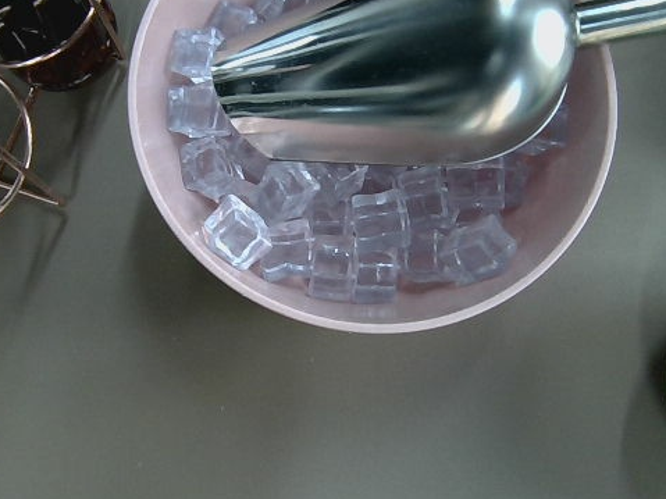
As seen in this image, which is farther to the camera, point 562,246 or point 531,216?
point 531,216

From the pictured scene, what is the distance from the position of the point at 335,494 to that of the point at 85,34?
263mm

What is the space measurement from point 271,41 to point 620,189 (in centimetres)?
21.9

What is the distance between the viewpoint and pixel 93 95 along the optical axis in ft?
1.16

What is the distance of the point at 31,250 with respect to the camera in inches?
13.28

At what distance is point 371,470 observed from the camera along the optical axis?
0.33 metres

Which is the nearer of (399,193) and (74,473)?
(399,193)

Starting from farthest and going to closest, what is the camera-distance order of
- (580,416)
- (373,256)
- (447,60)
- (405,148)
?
(580,416) > (373,256) > (405,148) > (447,60)

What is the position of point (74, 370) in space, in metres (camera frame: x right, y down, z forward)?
(-0.135, 0.063, 0.329)

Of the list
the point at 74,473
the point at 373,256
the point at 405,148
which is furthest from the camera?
the point at 74,473

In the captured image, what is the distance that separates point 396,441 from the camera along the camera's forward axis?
1.105ft

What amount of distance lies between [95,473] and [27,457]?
1.41 inches

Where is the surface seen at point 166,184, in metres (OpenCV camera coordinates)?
(-0.071, -0.028, 0.270)

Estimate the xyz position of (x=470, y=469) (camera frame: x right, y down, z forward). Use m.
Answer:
(0.070, 0.113, 0.337)

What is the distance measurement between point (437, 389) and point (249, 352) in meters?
0.10

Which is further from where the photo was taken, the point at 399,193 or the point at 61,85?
the point at 61,85

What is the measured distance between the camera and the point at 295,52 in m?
0.26

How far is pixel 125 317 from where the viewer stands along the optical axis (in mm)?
336

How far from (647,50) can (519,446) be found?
9.43 inches

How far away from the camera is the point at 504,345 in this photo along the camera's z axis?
0.35 meters

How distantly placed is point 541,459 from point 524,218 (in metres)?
0.13

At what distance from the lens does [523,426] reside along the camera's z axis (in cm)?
34.3

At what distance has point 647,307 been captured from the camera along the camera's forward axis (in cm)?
35.9
